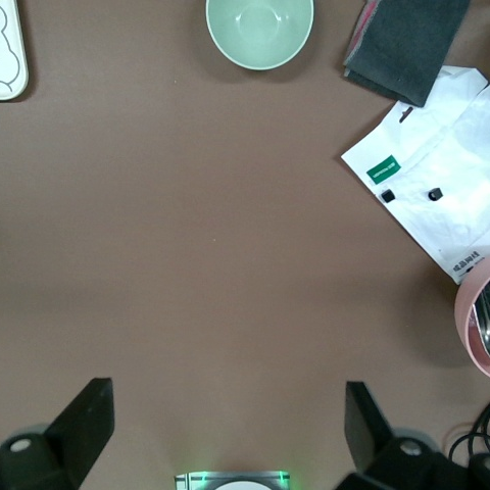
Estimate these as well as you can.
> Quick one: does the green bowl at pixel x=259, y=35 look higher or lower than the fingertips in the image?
higher
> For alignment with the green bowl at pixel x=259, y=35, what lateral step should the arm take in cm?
right: 1.5 cm
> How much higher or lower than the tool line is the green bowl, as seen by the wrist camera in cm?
up: 27.9 cm
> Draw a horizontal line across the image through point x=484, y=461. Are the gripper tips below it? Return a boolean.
false
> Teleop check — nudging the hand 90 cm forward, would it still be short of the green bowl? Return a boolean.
false
